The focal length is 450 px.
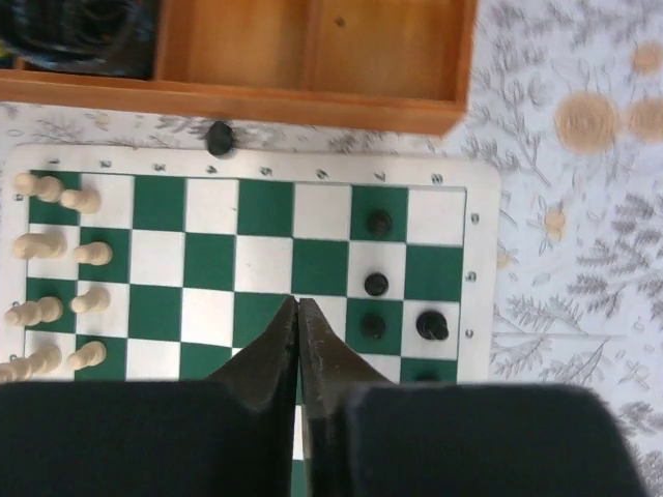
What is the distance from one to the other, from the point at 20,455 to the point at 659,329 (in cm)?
35.9

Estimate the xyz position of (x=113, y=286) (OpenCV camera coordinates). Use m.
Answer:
(-0.149, 0.026, 0.295)

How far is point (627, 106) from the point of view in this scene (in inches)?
11.76

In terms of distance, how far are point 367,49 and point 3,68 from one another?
0.725 ft

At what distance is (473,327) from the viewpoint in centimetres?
29.7

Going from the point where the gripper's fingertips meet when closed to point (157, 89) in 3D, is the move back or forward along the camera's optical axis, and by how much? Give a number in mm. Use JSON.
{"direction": "forward", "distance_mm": 99}

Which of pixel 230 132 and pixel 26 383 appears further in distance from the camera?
pixel 230 132

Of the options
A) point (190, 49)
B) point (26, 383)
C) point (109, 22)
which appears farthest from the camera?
point (190, 49)

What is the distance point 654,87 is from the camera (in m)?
0.299

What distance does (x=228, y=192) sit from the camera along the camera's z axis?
295mm

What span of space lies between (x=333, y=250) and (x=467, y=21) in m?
0.152

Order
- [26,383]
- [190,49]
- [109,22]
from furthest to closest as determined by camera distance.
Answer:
[190,49] > [109,22] > [26,383]

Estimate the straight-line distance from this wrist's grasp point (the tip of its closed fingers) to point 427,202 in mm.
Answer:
172

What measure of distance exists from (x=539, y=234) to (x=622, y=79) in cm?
11.2

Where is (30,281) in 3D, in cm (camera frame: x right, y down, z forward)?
(-20.8, 2.2, 29.4)

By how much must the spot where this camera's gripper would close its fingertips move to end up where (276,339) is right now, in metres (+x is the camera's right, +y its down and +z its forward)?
(-0.002, 0.001, -0.046)

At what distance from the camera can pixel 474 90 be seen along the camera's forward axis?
298mm

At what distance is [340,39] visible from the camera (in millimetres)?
293

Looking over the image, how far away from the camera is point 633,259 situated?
299 mm

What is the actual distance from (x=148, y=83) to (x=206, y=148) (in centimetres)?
5.9

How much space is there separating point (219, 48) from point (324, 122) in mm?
88

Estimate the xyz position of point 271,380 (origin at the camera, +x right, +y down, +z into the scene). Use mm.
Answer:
(-11, 23, 78)

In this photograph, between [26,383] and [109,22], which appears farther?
[109,22]

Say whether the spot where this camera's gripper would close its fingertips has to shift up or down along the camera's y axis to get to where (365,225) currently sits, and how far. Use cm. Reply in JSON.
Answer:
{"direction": "up", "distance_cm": 3.5}

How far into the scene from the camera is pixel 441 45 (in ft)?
0.963

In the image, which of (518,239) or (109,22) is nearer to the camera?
(109,22)

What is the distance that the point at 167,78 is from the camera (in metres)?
0.256
